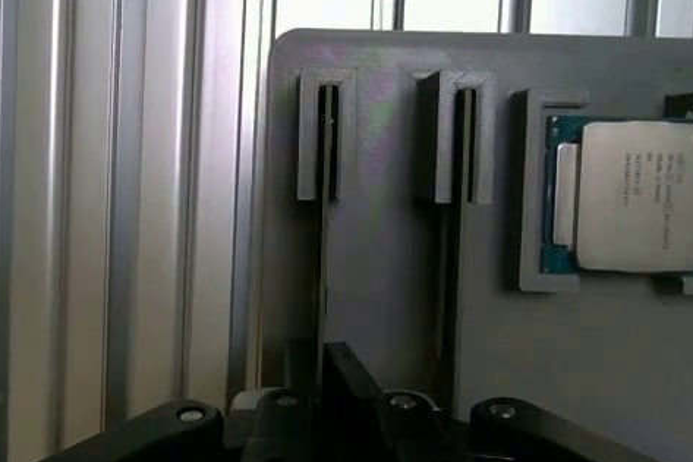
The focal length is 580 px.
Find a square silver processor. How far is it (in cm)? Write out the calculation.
Location: (645, 170)
Edge pixels: (644, 122), (644, 272)
Size in the image = 272 − 122 = 150 px
Physical size ≈ 4.2 cm
Depth = focal length × physical size / size in the image = 580 × 4.2 / 150 = 16.2 cm
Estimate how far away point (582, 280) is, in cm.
17.4
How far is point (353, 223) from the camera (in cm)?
17.4
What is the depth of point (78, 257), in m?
0.184
